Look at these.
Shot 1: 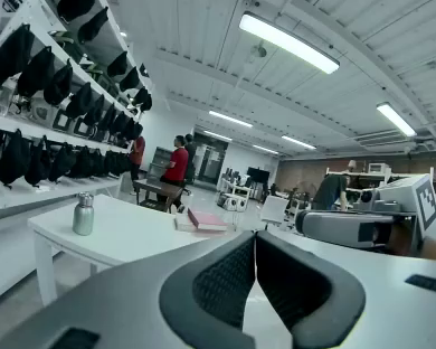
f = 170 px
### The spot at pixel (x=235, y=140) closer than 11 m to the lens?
Yes

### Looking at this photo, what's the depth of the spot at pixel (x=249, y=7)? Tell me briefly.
The spot at pixel (x=249, y=7) sits 1.29 m from the camera.

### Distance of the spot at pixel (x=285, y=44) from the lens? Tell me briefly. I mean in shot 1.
The depth of the spot at pixel (x=285, y=44) is 1.31 m.

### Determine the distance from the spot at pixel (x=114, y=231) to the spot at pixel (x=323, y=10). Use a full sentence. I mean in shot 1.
From the spot at pixel (x=114, y=231) to the spot at pixel (x=323, y=10) it is 2.32 m.

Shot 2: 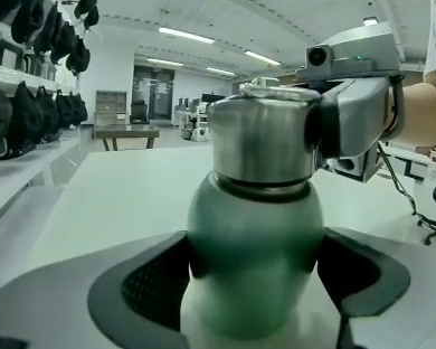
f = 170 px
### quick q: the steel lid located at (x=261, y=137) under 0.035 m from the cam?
No

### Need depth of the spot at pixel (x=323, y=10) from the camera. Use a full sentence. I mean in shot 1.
In camera coordinates, the spot at pixel (x=323, y=10) has a depth of 0.97 m.

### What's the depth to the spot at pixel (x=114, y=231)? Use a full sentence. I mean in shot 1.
The photo places the spot at pixel (x=114, y=231) at a depth of 0.66 m.

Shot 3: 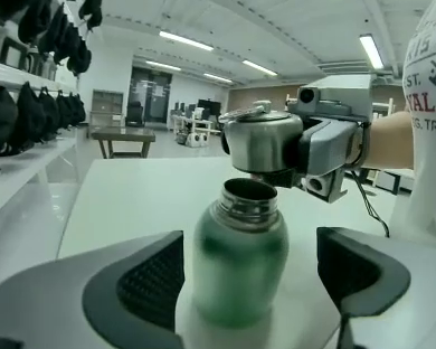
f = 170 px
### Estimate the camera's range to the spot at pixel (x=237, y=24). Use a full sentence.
The spot at pixel (x=237, y=24) is at a depth of 2.54 m.

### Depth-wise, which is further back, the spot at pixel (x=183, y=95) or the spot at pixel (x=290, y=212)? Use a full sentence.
Of the spot at pixel (x=183, y=95) and the spot at pixel (x=290, y=212), the camera is farther from the spot at pixel (x=183, y=95).

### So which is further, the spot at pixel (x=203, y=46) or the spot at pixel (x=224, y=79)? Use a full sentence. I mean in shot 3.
Ranking the spot at pixel (x=203, y=46) and the spot at pixel (x=224, y=79) by depth, the farther comes out as the spot at pixel (x=224, y=79).

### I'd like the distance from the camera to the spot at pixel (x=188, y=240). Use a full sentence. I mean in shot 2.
The camera is separated from the spot at pixel (x=188, y=240) by 0.11 m.

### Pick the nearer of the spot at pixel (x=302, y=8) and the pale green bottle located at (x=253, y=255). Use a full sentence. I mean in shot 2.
Between the spot at pixel (x=302, y=8) and the pale green bottle located at (x=253, y=255), the one that comes first in depth is the pale green bottle located at (x=253, y=255).

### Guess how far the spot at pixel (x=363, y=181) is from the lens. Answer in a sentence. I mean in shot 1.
The distance between the camera and the spot at pixel (x=363, y=181) comes out to 3.16 m.

